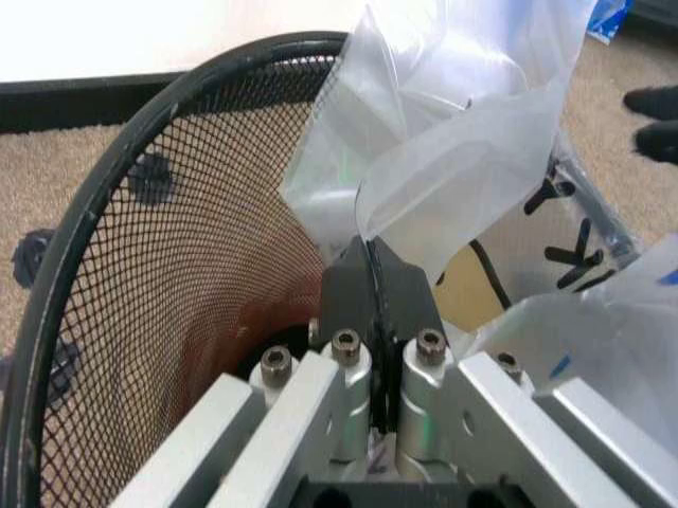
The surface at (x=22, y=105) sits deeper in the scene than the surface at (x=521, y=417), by 32 centimeters.
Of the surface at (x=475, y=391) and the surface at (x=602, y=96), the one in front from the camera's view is the surface at (x=475, y=391).
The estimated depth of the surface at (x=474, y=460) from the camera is 8 centimeters.
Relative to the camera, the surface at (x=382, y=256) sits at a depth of 13 centimeters.
